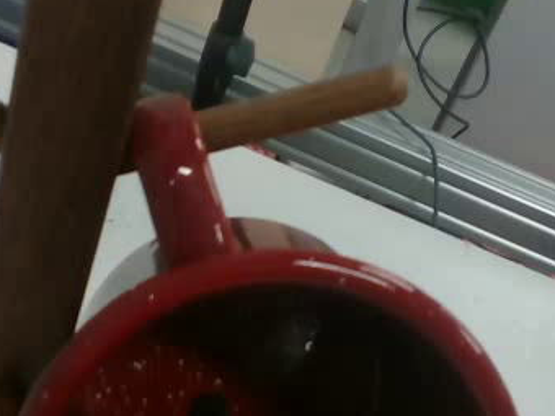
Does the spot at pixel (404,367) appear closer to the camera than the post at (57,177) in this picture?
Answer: No.
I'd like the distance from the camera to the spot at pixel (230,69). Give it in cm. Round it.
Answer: 76 cm, roughly.
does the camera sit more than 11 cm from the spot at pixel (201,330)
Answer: Yes.
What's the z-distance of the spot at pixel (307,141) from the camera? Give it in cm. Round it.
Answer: Somewhere near 91 cm.
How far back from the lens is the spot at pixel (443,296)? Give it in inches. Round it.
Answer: Close to 25 in.
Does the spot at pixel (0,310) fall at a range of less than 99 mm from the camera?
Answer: No.
